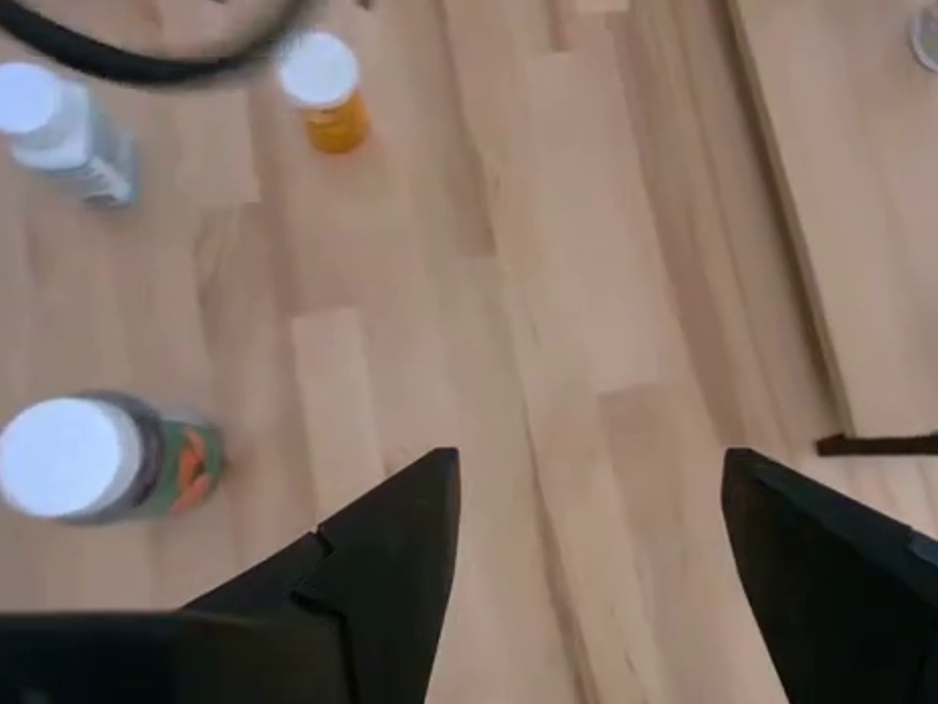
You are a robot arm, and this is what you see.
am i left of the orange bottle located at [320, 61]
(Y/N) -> N
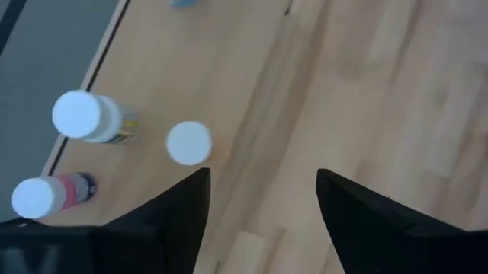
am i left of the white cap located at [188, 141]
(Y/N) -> N
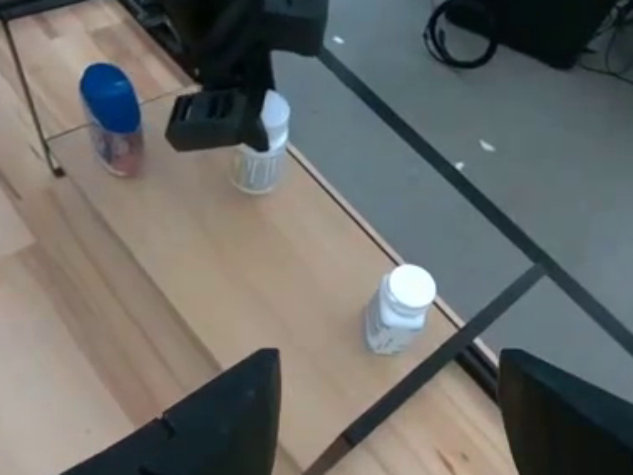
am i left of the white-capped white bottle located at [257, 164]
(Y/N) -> N
